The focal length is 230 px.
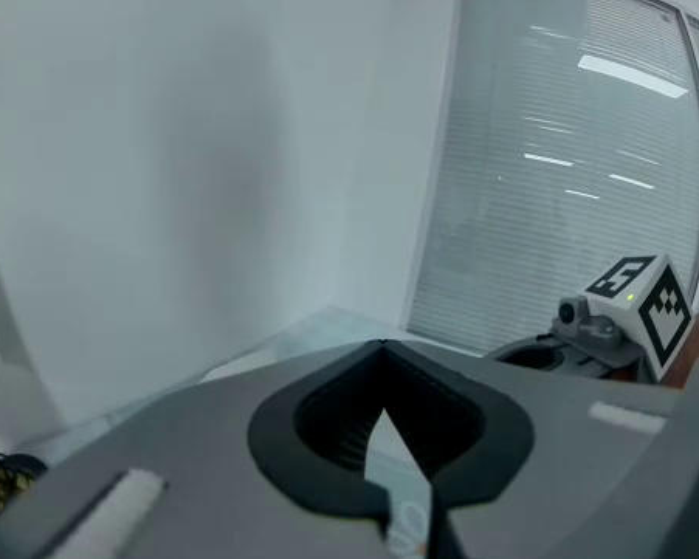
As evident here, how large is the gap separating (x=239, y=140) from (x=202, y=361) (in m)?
0.464

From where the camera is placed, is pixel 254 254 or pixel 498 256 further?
pixel 498 256

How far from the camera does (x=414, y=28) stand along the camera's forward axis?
0.566m

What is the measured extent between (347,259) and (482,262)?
48.2 centimetres

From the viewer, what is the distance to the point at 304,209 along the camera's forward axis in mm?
642

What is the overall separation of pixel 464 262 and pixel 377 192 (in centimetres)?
39.0

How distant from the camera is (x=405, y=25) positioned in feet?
1.885

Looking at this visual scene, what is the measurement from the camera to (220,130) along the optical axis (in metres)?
0.355

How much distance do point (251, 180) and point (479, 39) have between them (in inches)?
37.83

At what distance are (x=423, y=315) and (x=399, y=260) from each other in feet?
0.709

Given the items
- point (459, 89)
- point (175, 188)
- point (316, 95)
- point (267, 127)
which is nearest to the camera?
point (175, 188)

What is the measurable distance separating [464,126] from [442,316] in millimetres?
682

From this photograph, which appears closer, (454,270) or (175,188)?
(175,188)

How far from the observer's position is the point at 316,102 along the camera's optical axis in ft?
1.713

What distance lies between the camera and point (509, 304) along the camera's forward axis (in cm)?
68.8

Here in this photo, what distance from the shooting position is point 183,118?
0.291 meters

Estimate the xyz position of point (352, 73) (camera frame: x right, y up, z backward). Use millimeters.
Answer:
(-15, 668, -586)

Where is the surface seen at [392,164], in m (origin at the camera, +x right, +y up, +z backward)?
(0.144, 0.397, -0.733)

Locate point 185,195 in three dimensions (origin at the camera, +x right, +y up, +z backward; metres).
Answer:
(-0.287, 0.130, -0.353)

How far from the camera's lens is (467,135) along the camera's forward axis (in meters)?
0.623

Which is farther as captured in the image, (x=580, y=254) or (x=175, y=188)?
(x=580, y=254)

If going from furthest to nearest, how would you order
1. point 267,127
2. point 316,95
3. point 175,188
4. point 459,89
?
point 459,89, point 316,95, point 267,127, point 175,188

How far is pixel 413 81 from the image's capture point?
2.074ft
